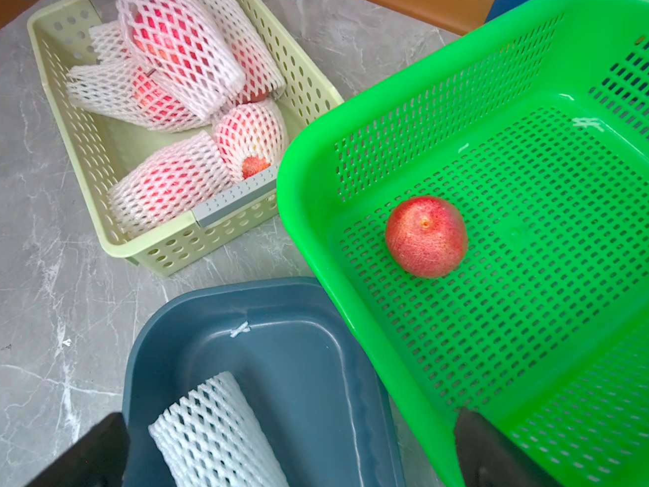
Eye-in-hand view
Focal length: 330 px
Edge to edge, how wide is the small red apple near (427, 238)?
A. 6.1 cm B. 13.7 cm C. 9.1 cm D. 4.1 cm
A

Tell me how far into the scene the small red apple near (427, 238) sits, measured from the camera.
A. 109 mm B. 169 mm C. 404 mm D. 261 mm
D

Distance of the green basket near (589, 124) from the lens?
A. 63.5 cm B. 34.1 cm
B

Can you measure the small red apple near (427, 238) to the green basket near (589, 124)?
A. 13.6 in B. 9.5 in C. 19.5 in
B

